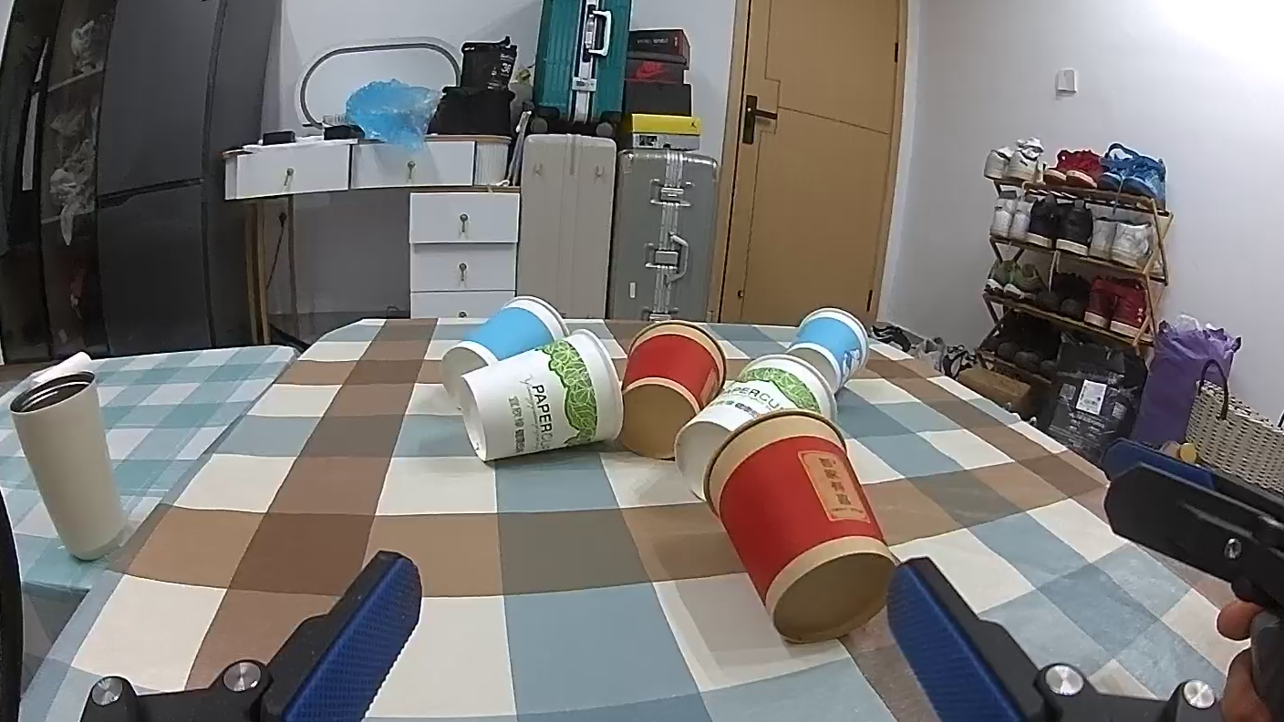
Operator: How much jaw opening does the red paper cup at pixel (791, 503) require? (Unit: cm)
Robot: 6.3 centimeters
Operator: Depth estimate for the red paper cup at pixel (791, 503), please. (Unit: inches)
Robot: 9.4 inches
